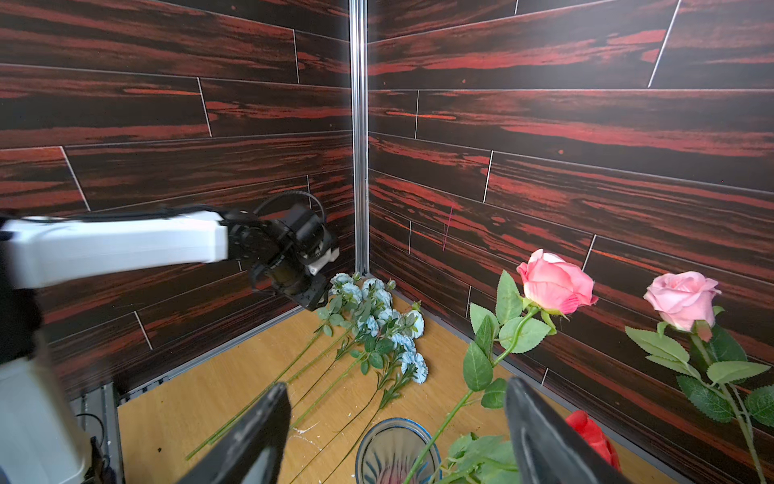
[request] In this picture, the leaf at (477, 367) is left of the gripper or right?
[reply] right
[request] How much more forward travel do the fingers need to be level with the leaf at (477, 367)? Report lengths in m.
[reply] 0.156 meters
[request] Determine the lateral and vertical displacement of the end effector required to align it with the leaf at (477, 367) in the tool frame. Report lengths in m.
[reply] 0.096 meters right, 0.173 meters down
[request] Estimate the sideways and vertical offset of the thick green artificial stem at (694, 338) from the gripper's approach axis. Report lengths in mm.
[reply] 332 millimeters right, 136 millimeters down
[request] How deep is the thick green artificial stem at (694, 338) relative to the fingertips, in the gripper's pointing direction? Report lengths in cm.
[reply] 16.1 centimeters
